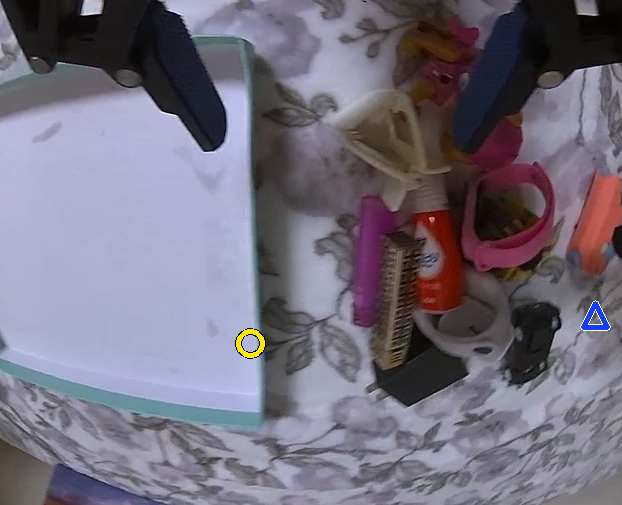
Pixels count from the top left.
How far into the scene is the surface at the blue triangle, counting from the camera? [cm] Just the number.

21.4

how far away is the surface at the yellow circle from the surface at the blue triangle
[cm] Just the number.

27.6

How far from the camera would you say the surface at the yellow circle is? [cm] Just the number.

21.6

